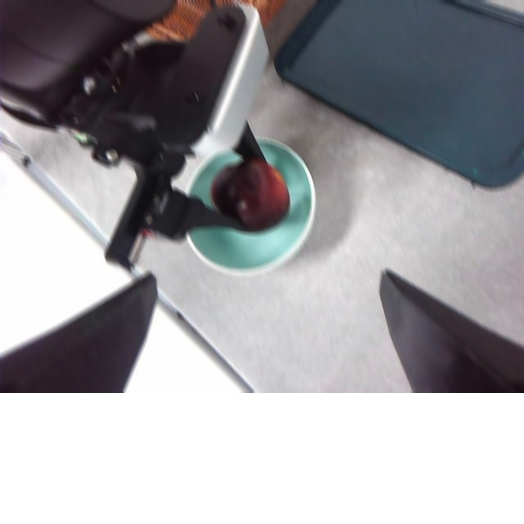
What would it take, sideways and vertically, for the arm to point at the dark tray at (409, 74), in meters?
0.137 metres to the right; 0.052 metres up.
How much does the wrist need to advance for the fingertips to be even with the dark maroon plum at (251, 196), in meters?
0.135 metres.
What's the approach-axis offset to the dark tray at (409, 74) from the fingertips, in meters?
0.275 metres.
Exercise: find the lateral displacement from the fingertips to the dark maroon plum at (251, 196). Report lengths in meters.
0.012 metres to the left.
